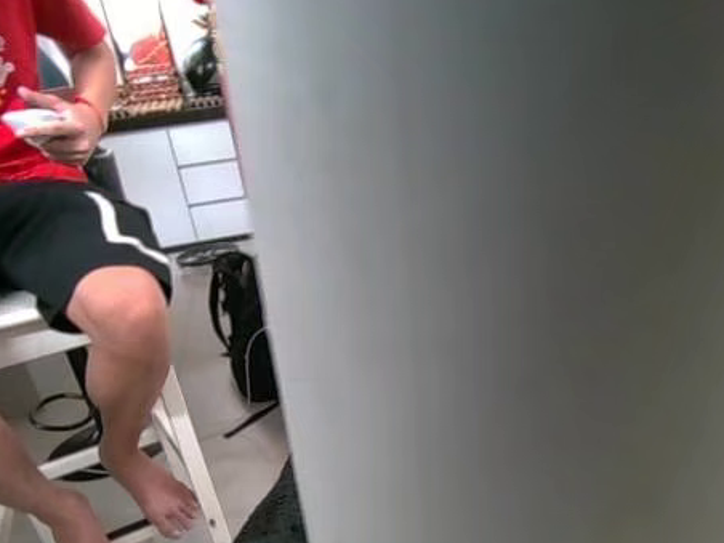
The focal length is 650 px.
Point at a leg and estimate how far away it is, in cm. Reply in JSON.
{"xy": [117, 305], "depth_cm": 86.8}
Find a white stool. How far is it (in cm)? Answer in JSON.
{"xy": [18, 337], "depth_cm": 87.5}
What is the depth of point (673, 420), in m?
0.051
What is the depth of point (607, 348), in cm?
5.0
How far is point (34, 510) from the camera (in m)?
0.827
